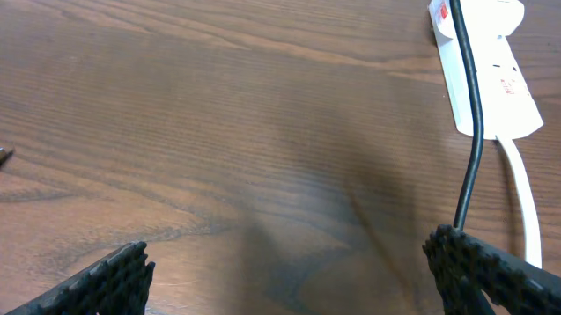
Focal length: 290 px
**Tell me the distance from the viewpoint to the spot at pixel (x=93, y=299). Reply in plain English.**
The camera depth at the spot at pixel (x=93, y=299) is 2.8 inches.

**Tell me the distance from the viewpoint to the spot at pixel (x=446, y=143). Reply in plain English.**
The camera depth at the spot at pixel (x=446, y=143) is 9.5 inches.

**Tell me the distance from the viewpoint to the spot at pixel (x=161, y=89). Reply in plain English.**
The camera depth at the spot at pixel (x=161, y=89) is 9.8 inches.

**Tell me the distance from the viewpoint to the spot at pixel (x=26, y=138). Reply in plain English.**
The camera depth at the spot at pixel (x=26, y=138) is 8.3 inches.

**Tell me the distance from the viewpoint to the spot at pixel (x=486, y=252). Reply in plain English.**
The camera depth at the spot at pixel (x=486, y=252) is 2.7 inches.

